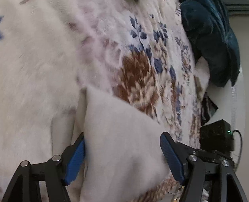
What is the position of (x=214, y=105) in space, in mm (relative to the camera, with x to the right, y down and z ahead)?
(871, 41, 933)

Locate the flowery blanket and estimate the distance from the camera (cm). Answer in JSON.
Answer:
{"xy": [44, 66], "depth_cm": 11.2}

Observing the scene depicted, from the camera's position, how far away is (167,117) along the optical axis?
0.35m

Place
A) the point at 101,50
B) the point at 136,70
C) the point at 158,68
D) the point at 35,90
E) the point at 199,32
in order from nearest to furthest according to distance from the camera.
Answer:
the point at 35,90 → the point at 101,50 → the point at 136,70 → the point at 158,68 → the point at 199,32

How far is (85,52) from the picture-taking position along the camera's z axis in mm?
153

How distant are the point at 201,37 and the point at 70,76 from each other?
0.79m

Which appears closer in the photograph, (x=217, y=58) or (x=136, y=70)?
(x=136, y=70)

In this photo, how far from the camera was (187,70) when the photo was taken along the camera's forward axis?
0.55m

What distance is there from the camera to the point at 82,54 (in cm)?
14.9

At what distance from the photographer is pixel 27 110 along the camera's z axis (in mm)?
98

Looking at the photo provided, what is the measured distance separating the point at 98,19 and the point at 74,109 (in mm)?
149

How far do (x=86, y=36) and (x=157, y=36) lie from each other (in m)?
0.24

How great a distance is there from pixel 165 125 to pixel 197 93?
54.2 centimetres

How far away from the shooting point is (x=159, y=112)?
31.1 centimetres

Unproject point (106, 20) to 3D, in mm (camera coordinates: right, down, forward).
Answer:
(-32, -142, 177)

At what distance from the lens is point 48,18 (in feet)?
0.34

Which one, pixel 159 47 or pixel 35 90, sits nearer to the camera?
pixel 35 90

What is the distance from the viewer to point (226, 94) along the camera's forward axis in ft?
2.81

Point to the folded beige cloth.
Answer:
(121, 144)
